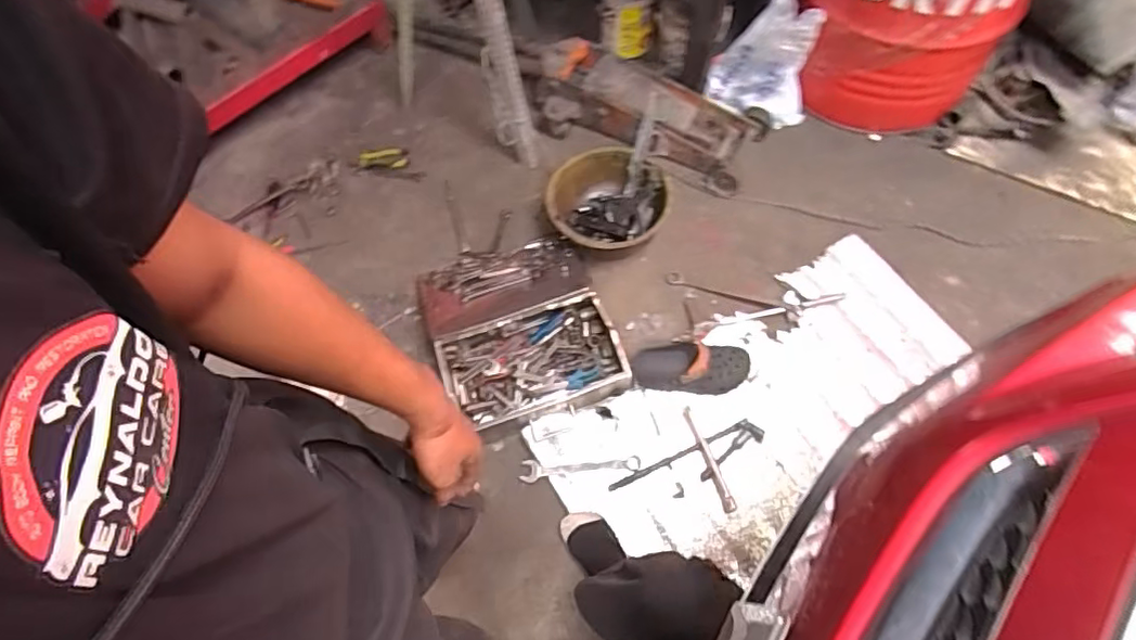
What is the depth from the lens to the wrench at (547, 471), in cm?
140.6
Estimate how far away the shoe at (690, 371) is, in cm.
146.6
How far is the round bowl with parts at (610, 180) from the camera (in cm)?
166.8
